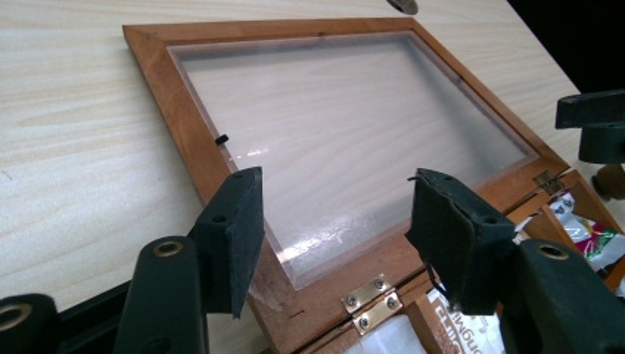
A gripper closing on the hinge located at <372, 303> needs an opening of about 1.6 centimeters.
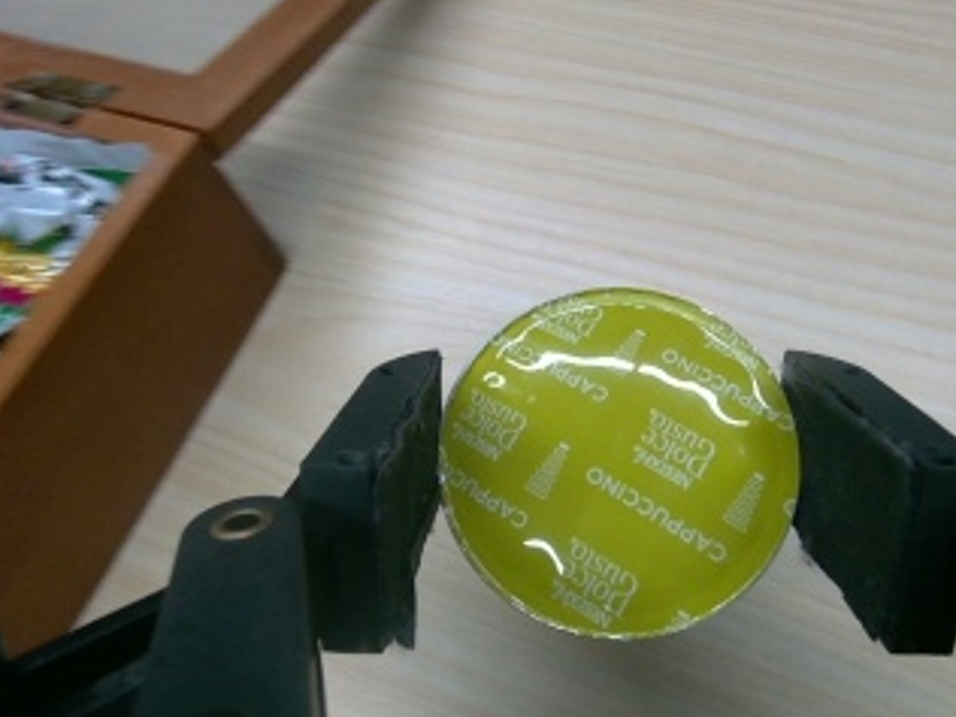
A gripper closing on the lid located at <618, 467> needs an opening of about 4.8 centimeters.
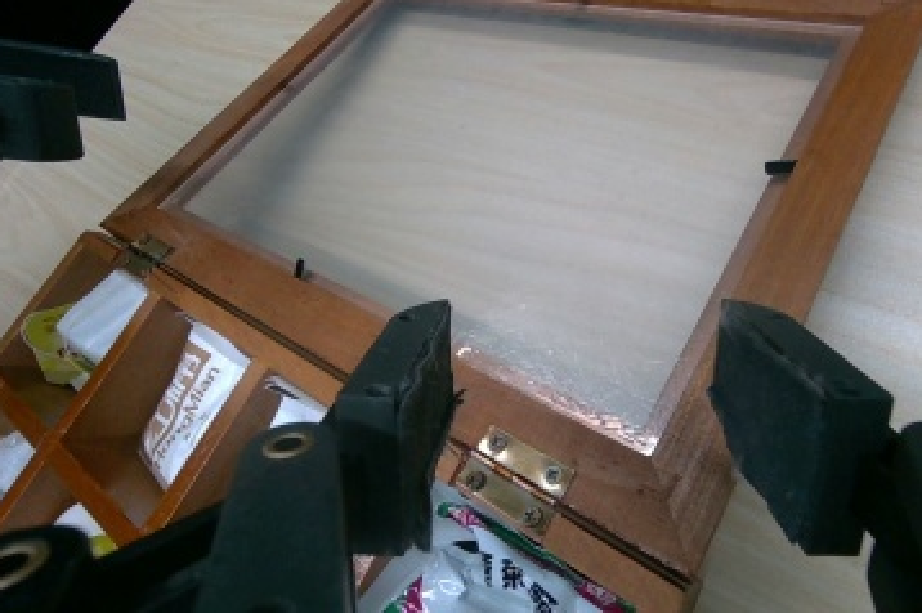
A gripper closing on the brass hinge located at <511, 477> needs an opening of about 1.6 centimeters.
